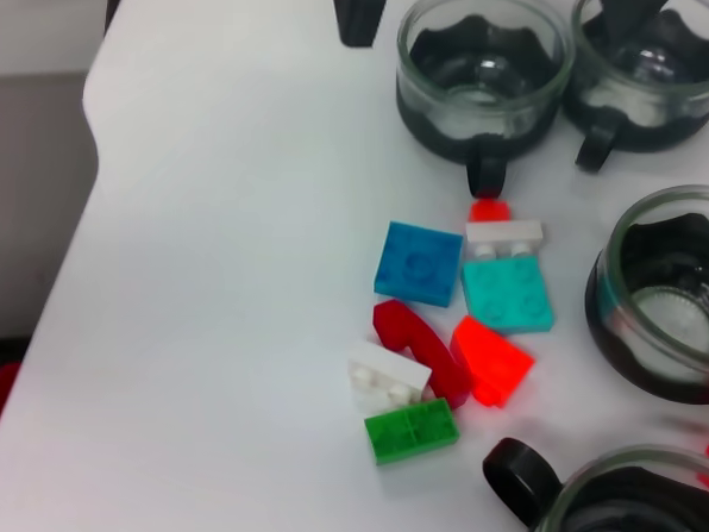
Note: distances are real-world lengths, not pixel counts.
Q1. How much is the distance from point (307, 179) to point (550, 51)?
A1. 0.124m

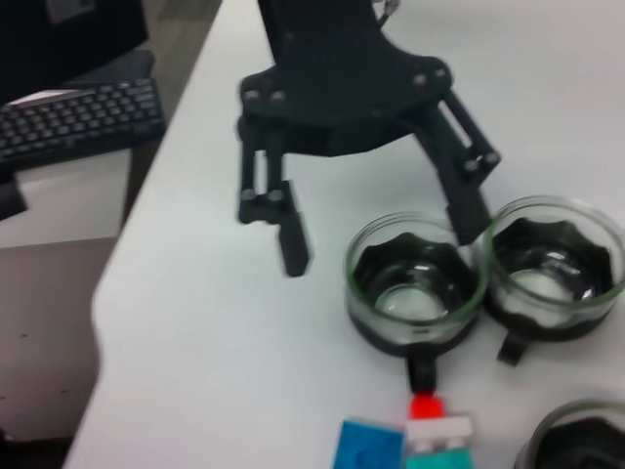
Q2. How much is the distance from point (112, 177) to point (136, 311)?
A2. 0.415m

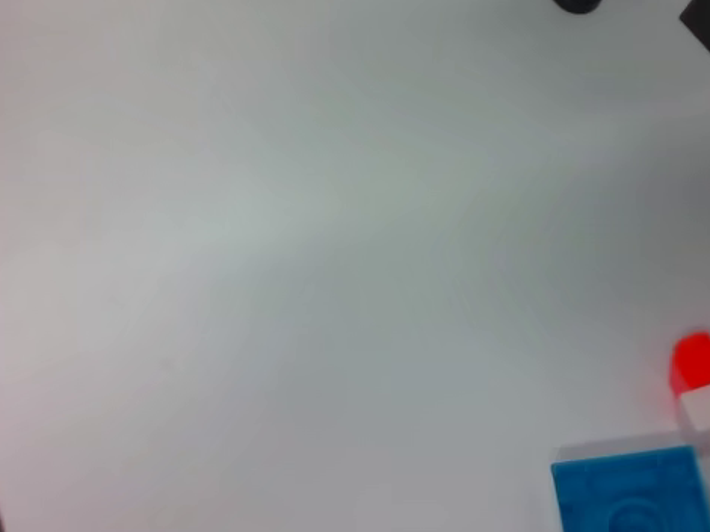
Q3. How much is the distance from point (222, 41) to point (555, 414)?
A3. 0.180m

